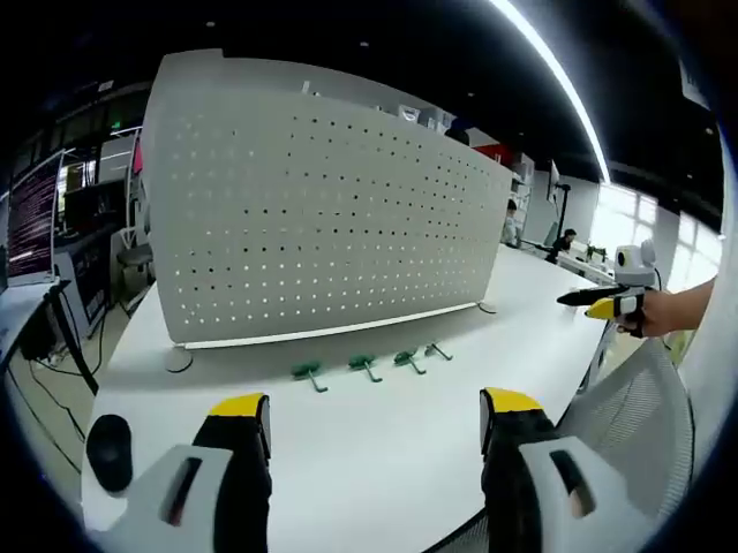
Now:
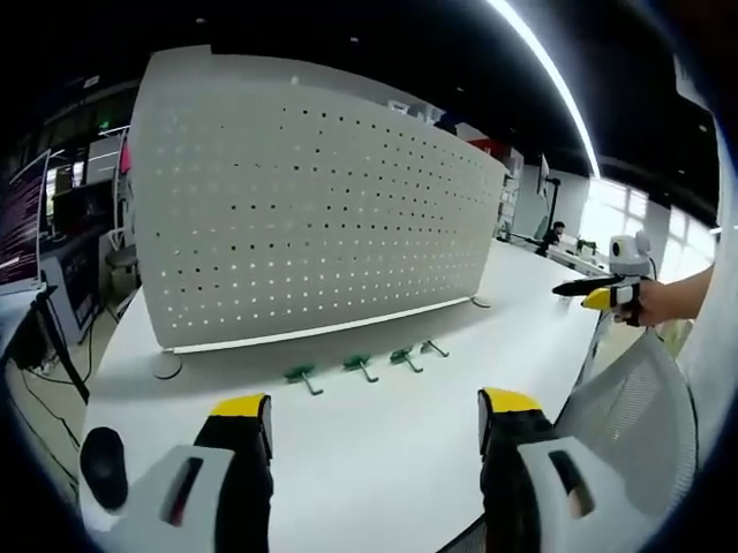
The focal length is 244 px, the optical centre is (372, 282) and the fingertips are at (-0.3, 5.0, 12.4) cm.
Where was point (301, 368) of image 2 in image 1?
[307, 366]
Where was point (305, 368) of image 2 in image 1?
[312, 367]
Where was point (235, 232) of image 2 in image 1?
[248, 234]
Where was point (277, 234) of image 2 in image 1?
[288, 238]
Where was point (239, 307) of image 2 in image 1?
[250, 306]
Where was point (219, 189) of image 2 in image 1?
[233, 194]
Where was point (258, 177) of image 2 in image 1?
[270, 183]
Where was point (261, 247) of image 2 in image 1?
[272, 249]
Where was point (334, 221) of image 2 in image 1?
[343, 226]
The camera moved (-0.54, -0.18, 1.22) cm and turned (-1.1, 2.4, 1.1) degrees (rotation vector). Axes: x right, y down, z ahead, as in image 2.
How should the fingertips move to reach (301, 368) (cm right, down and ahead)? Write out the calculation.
In image 1: (307, 366)
Lens distortion: small
Without the rotation = (307, 366) rotated by (1.1, -2.4, -1.1) degrees = (298, 363)
Disparity in y = 363 - 368 = -5 px, too small to triangulate
Depth by eye ≈ 29.9 cm
Right of the camera ≈ -9.4 cm
Down from the camera ≈ 11.4 cm
Offset = (right, down, depth) - fingertips = (-9.4, 11.4, 29.9) - (-0.3, 5.0, 12.4) = (-9.1, 6.4, 17.5) cm
Between the fingers? no
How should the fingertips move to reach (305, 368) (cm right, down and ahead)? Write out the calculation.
In image 1: (312, 367)
Lens distortion: small
Without the rotation = (312, 367) rotated by (1.1, -2.4, -1.1) degrees = (303, 364)
Disparity in y = 364 - 368 = -4 px, too small to triangulate
Depth by eye ≈ 30.2 cm
Right of the camera ≈ -8.9 cm
Down from the camera ≈ 11.6 cm
Offset = (right, down, depth) - fingertips = (-8.9, 11.6, 30.2) - (-0.3, 5.0, 12.4) = (-8.6, 6.6, 17.8) cm
Between the fingers? no
